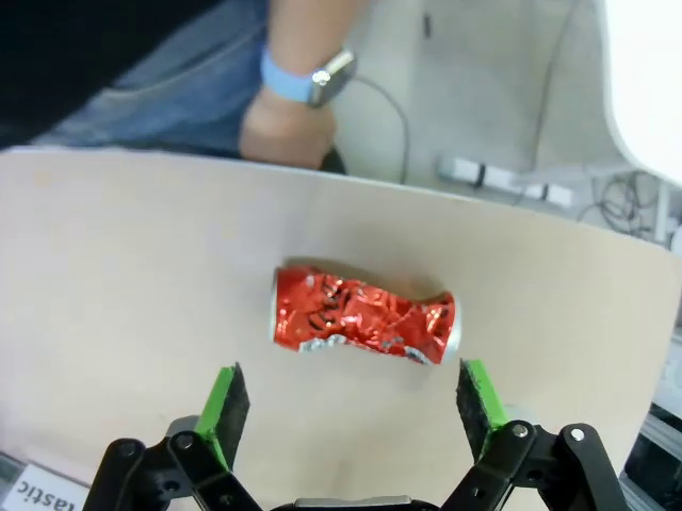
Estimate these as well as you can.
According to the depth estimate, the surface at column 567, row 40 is 107.6 cm from the camera.
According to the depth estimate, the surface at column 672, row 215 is 109.1 cm from the camera.
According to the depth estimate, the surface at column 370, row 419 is 28.5 cm from the camera.
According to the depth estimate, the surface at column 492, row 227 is 27.5 cm from the camera.
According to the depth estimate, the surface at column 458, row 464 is 29.1 cm from the camera.
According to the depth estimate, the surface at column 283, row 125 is 26.4 cm from the camera.
